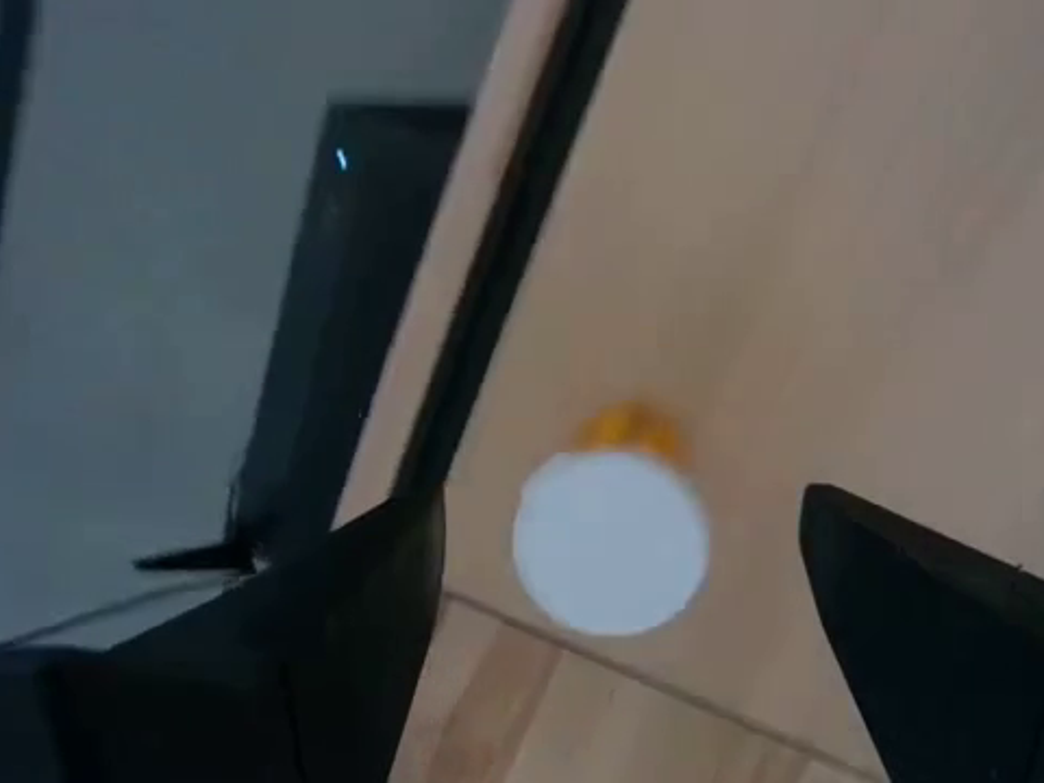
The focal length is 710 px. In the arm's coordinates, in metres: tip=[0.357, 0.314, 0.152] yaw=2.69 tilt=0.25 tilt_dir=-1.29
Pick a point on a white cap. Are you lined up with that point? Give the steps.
White cap: at (610, 531)
Spot straight below the gripper: (659, 447)
Gap right in the image ≈ -0.011 m
Gap up in the image ≈ -0.019 m
Image right, in the arm's axes = (cos(yaw), sin(yaw)) = (cos(2.69), sin(2.69)) = (-0.900, 0.436)
Image up, in the arm's axes = (-sin(yaw), cos(yaw)) = (-0.436, -0.900)
Move = gap right × image right + gap up × image up = -0.011 × (-0.900, 0.436) + (-0.019) × (-0.436, -0.900) = (0.018, 0.012) m
New position = tip + move = (0.357, 0.314) + (0.018, 0.012) = (0.375, 0.326) m
Distance to move = √(0.018² + 0.012²) = 0.022 m
Lined up (within 0.02 m)? 0.022 ≥ 0.02, so no
